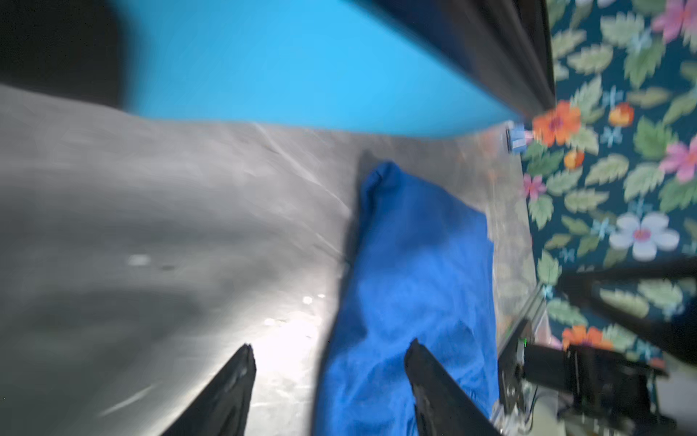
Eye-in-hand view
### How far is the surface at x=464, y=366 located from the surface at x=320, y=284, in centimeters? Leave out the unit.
16.3

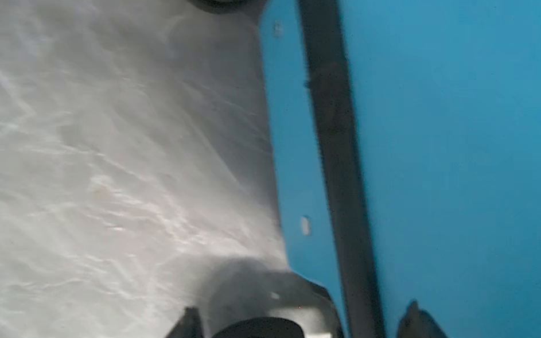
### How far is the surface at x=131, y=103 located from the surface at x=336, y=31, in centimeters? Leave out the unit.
15.2

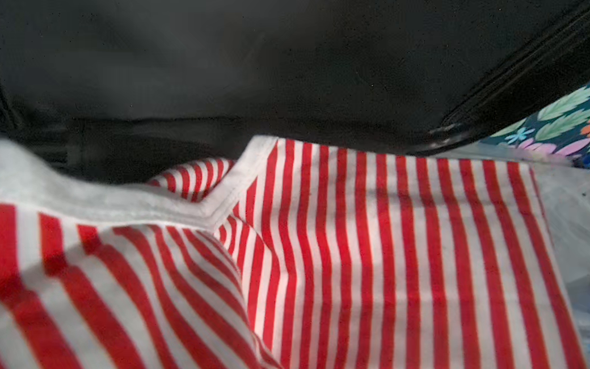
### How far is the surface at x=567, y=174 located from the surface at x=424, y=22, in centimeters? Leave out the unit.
53.3

